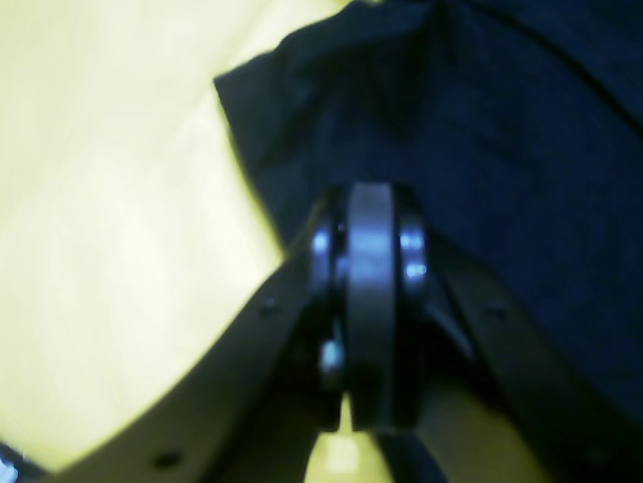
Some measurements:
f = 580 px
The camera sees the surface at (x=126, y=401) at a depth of 172 mm.
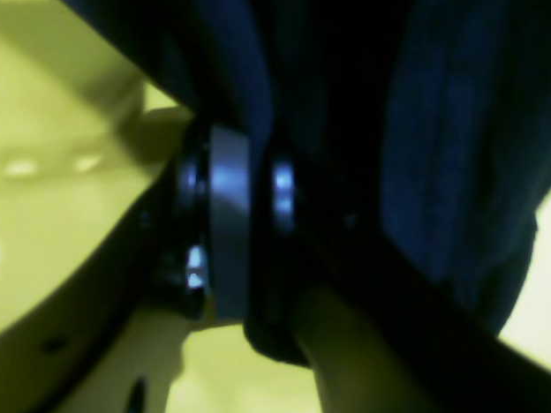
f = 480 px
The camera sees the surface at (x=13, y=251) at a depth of 133 mm.
